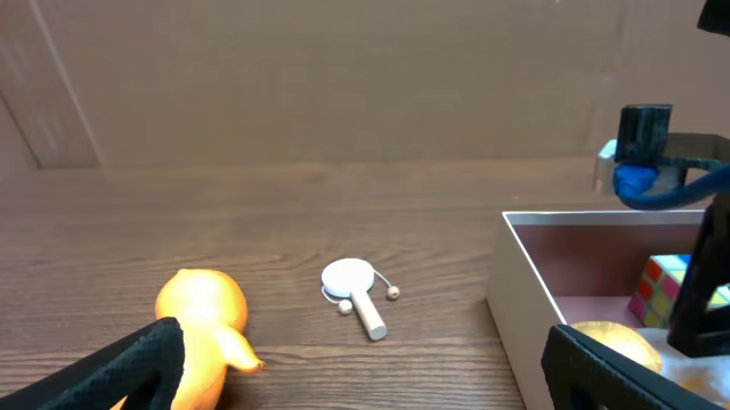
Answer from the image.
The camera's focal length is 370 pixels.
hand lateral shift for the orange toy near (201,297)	11.8 cm to the left.
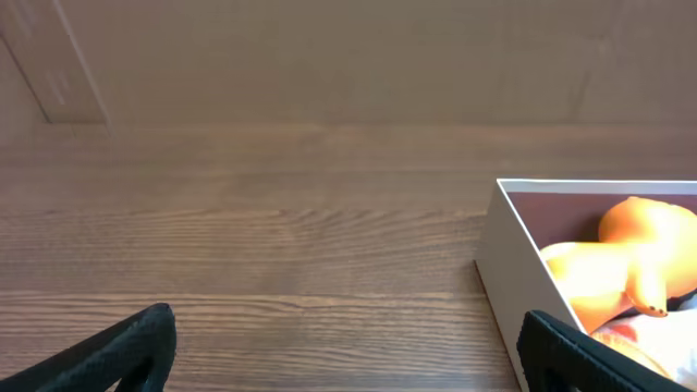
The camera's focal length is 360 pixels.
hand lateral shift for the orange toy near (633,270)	17.9 cm to the right.
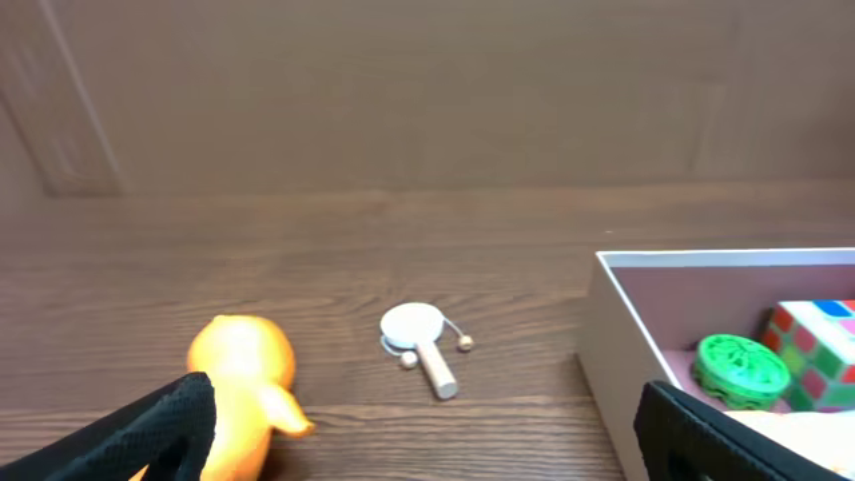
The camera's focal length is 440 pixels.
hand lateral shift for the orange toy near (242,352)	11.4 cm to the left.
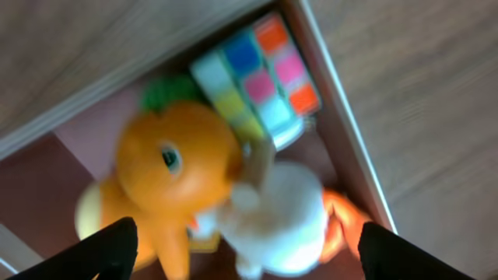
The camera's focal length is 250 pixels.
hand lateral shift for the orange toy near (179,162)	3.0 cm to the left.
